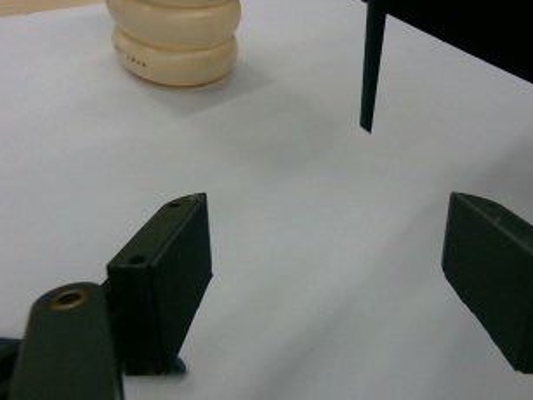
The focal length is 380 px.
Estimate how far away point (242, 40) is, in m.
0.390
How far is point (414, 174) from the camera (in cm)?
29.0
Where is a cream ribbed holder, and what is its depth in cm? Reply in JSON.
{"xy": [177, 18], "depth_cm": 26.4}
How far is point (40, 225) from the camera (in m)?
0.199
